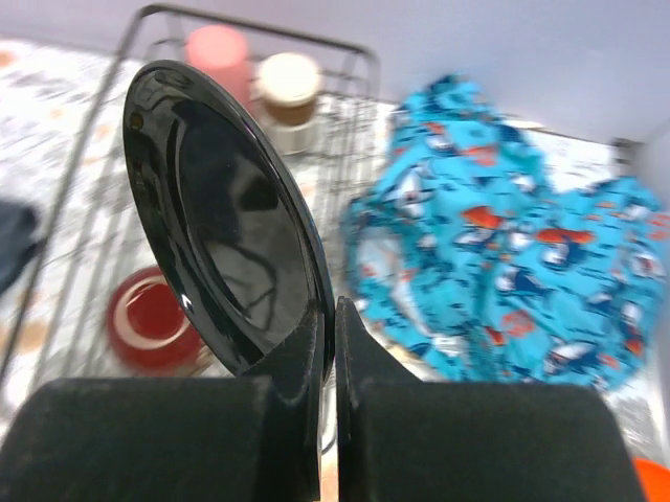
Prompt: distance from camera to point <287, 287>?
A) 7.3 inches B) 5.1 inches C) 10.3 inches D) 3.6 inches
Response: A)

Prompt: Tell me the distance from the viewpoint to point <340, 77>.
A) 30.3 inches B) 15.0 inches C) 21.3 inches
Response: C)

Prompt: Point <470, 378> is less than 30 inches from camera, true?
A) Yes B) No
Response: A)

Prompt: Which one is more in the foreground, point <476, 119> or point <486, 21>?
A) point <476, 119> B) point <486, 21>
Response: B)

Prompt: Depth of point <316, 194> from the viewer?
A) 19.7 inches B) 13.9 inches
Response: A)

Prompt: Guess how far point <543, 256> is from the lens.
A) 32.1 inches B) 11.3 inches C) 19.0 inches D) 54.1 inches
Response: C)

